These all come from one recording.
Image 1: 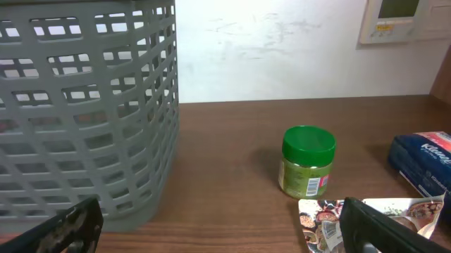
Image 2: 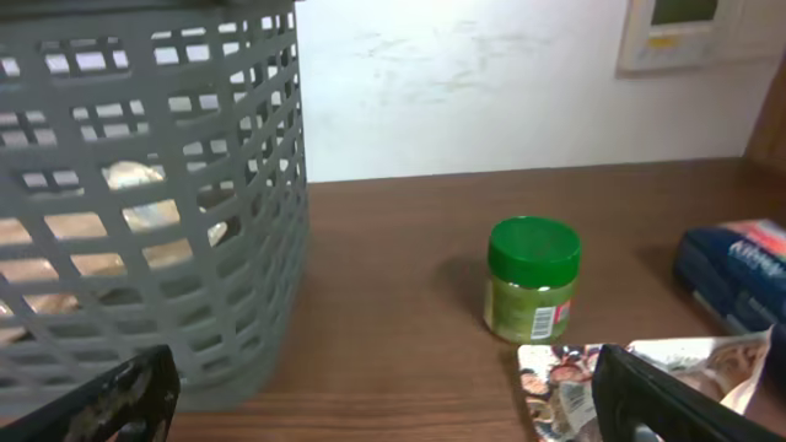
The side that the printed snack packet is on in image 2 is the right.
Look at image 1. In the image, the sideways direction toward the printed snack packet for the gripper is right.
